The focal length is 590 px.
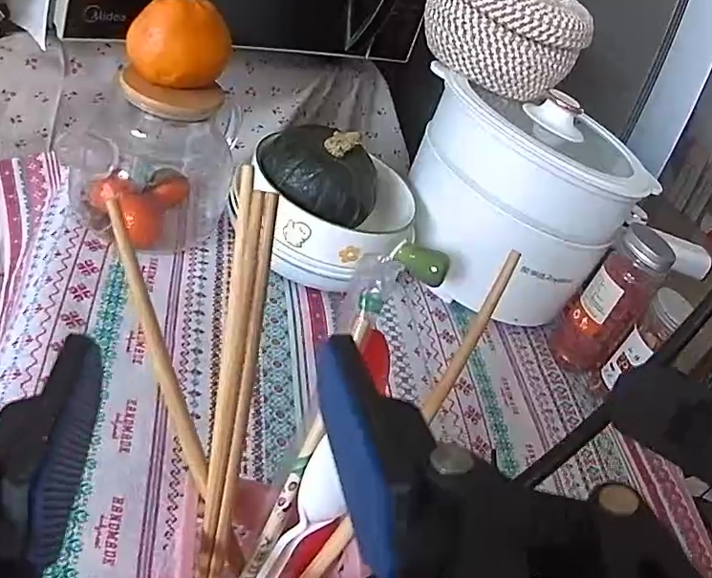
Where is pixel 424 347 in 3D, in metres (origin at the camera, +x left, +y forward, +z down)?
(-0.060, 0.500, 0.050)

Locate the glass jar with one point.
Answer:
[153, 167]

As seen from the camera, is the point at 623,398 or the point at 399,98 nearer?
the point at 623,398

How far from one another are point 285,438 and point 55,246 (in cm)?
22.6

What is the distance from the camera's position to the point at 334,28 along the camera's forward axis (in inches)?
24.24

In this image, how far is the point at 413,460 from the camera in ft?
0.285

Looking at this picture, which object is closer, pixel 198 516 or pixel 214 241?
pixel 198 516

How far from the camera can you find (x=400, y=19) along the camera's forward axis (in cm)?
65.3

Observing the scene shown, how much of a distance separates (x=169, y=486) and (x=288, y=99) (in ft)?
1.640

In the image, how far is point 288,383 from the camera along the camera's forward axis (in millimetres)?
409

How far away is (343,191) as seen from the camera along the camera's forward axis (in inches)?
18.03

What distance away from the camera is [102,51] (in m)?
0.484

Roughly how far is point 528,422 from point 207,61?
386mm

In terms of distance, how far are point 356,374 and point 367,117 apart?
71.4 cm

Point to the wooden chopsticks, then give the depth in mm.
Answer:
(239, 358), 195 mm

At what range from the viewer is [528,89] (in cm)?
51.9

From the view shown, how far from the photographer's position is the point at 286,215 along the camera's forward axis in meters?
0.446

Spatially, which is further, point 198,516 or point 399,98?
point 399,98

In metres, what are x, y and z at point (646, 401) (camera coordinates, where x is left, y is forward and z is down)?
(-0.075, 0.135, 0.030)
